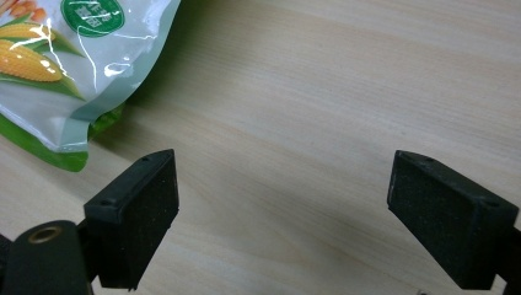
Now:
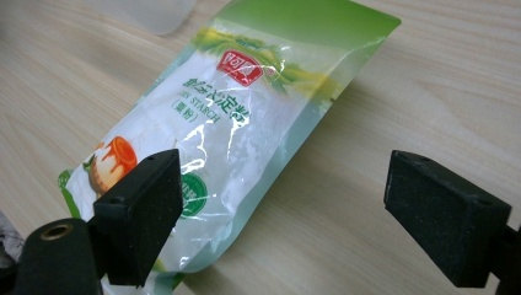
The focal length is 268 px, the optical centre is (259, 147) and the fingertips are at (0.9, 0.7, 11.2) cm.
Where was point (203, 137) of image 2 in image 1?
out of view
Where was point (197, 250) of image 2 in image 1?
[114, 74]
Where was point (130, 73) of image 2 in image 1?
out of view
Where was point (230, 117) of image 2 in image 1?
out of view
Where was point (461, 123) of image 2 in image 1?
out of view
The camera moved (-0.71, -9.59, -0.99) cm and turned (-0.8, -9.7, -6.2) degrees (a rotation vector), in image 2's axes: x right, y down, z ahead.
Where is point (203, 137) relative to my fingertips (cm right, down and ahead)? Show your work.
In image 1: out of view, so can't triangulate
Depth ≈ 15.3 cm
Right of the camera = (x - centre x) · depth / focal length = (203 - 259) · 15.3 / 268 = -3.2 cm
Down from the camera = (y - centre y) · depth / focal length = (137 - 147) · 15.3 / 268 = -0.6 cm
From the fingertips = (right, down, depth) - fingertips = (-3.2, -0.6, 15.3) - (0.9, 0.7, 11.2) = (-4.1, -1.3, 4.1) cm
Would the fingertips close on that exact spot? no
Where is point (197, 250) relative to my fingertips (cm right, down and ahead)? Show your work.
In image 1: (114, 74)
Lens distortion: small
With the camera's turn undone = (114, 74) rotated by (0.8, 9.7, 6.2) degrees = (176, 63)
Parallax in y = 63 - 250 = -187 px
Pixels from centre = 63 - 147 = -84 px
Depth = (focal length · move down - pixels from centre · move ahead) / parallax = (268 · (-9.59) - (-84) · (-0.99)) / (-187) = (-2570.12 - 83.16) / (-187) = -2653.28 / (-187) = 14.2 cm
Right of the camera = (x - centre x) · depth / focal length = (197 - 259) · 14.2 / 268 = -3.3 cm
Down from the camera = (y - centre y) · depth / focal length = (250 - 147) · 14.2 / 268 = 5.5 cm
From the fingertips = (right, down, depth) - fingertips = (-3.3, 5.5, 14.2) - (0.9, 0.7, 11.2) = (-4.2, 4.8, 3.0) cm
Would the fingertips close on that exact spot? no
